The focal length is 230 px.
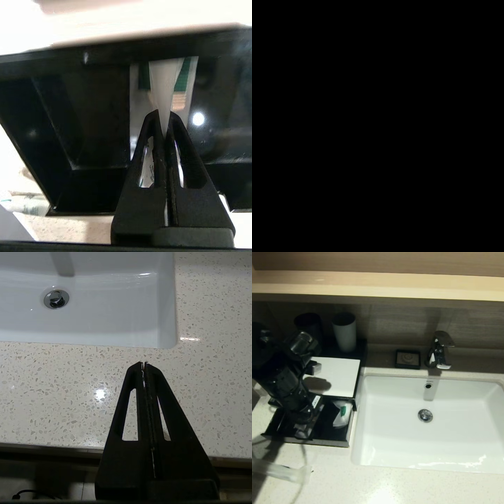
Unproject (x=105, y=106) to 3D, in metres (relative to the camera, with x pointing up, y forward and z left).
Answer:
(0.014, 0.167, 0.014)

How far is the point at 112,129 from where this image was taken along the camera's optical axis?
6.93 inches

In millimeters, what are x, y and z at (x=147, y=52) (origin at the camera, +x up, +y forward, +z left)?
(28, 85, -8)

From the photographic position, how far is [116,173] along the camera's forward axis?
0.611ft

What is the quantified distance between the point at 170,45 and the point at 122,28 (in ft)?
0.06

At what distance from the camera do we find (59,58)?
9.2 centimetres

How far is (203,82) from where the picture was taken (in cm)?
14.6

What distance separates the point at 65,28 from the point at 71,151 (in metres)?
0.12

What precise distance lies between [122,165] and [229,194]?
0.279ft

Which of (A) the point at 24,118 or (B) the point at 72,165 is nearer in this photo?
(A) the point at 24,118

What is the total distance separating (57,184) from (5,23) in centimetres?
11.8

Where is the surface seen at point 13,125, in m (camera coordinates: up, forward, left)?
(0.001, 0.135, 0.064)

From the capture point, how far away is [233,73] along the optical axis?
0.461 feet

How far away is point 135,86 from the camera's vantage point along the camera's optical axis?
0.15m

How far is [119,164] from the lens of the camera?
19.0cm

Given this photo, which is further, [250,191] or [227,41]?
[250,191]

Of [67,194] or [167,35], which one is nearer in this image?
[167,35]

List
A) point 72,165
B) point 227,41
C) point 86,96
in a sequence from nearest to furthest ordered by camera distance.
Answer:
point 227,41, point 86,96, point 72,165

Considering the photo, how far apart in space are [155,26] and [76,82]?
0.09m

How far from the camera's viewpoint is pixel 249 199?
5.67 inches

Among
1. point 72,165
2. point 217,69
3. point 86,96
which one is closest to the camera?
point 217,69

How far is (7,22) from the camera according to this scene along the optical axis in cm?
8.9

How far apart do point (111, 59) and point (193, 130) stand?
9.9 cm
